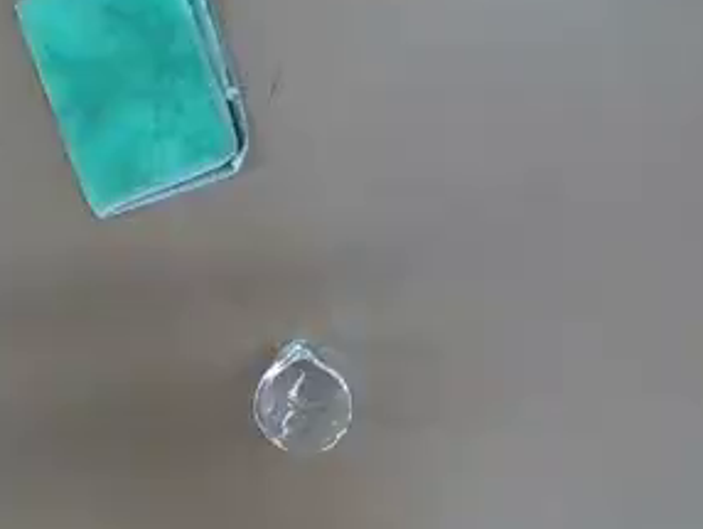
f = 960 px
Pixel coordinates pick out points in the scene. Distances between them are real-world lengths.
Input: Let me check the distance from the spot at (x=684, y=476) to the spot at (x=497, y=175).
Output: Around 242 mm, point to point.
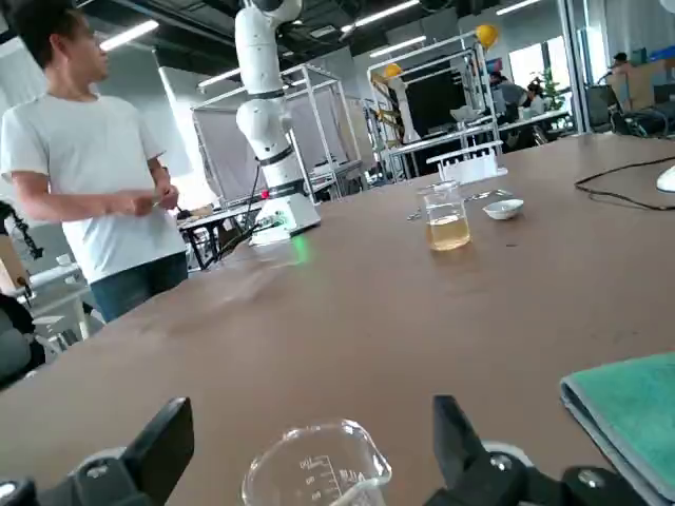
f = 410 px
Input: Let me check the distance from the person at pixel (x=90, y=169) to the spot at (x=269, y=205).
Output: Around 575 mm, point to point.
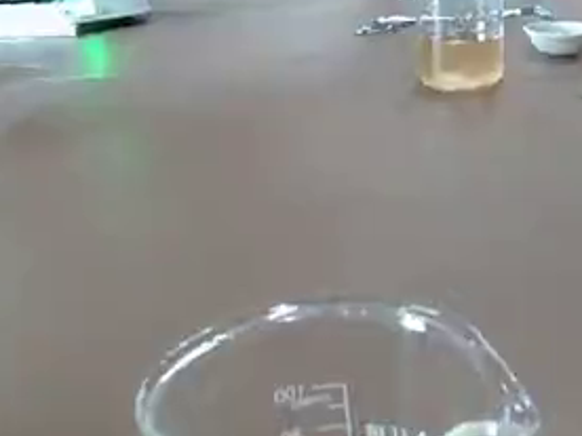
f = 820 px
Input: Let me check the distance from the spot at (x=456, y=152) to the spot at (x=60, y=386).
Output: Around 285 mm, point to point.
